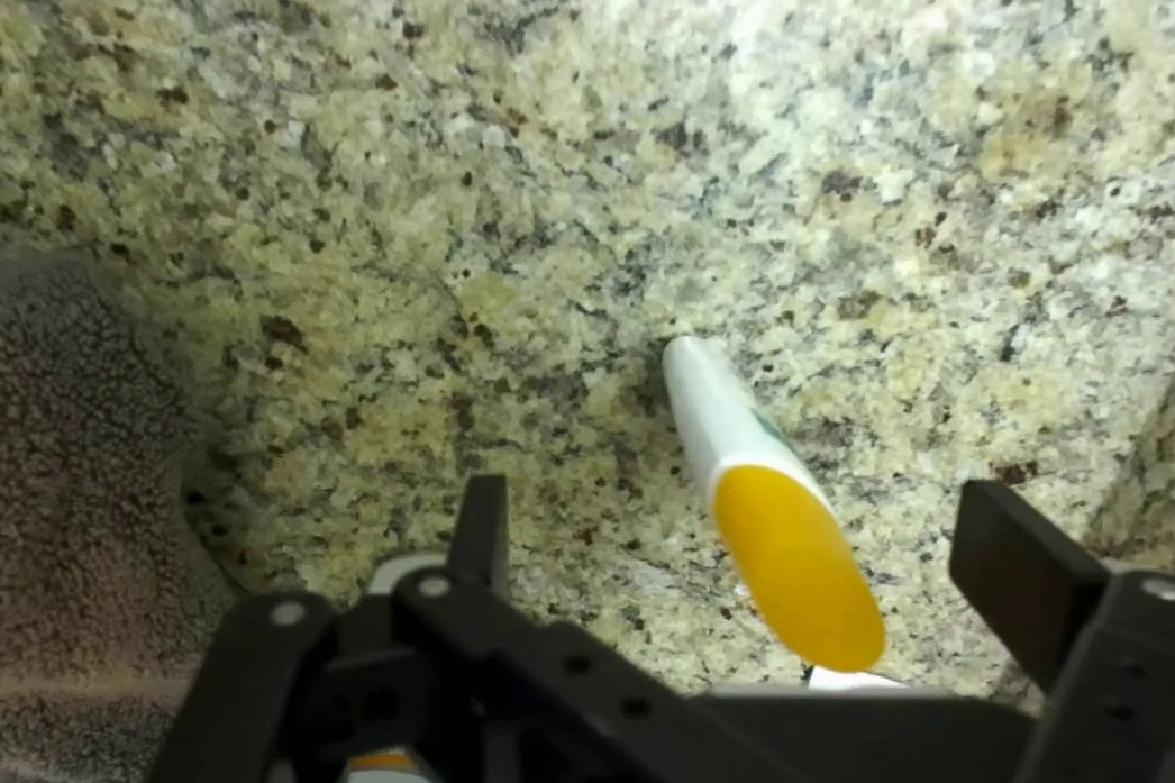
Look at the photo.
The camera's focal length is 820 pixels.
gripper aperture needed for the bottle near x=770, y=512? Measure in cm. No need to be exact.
2
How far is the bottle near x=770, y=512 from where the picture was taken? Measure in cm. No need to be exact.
16
